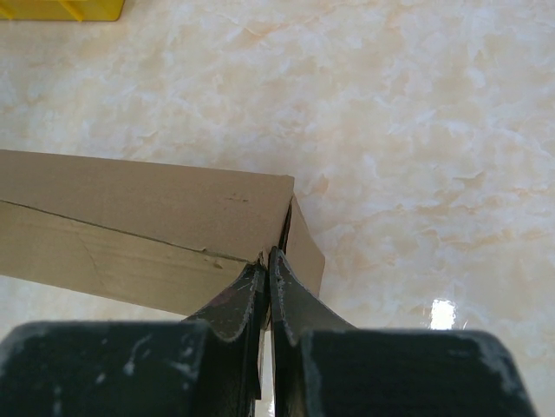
Query: What depth would a depth sensor at the camera report for the box at pixel 140,209? Answer in a sentence.
Result: The camera is 15.6 centimetres from the box at pixel 140,209.
Query: Tell me the distance between the surface at 68,293 and the box at pixel 140,209. Tell me briefly.
Result: About 29.8 centimetres, straight-line.
Query: quick q: the surface at 525,98 under 80 centimetres from the cam?
Result: yes
Query: Depth-wise, how much farther is the surface at 68,293 than the surface at 178,300? Answer in a sentence.
Result: That's about 22.4 centimetres.
Query: What is the distance between the camera and the surface at 503,300? Tell me briefly.
Result: About 28.7 centimetres from the camera.
Query: What's the as-the-crow-flies distance from the surface at 503,300 to the surface at 377,167? Answer in a sentence.
Result: They're about 15.9 centimetres apart.
Query: how far away is the surface at 228,233 from the camera in this shot
Answer in a sentence.
Result: I'd estimate 14.1 centimetres.
